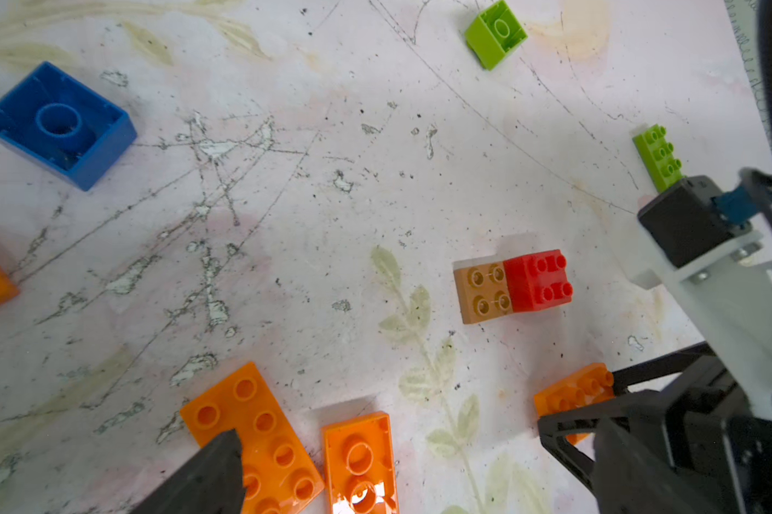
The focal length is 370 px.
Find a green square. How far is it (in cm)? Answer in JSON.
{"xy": [495, 34], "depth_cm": 26.0}
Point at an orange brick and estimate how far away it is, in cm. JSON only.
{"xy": [236, 406], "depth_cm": 15.7}
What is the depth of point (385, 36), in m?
0.242
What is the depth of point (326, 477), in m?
0.166
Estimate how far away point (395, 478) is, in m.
0.176
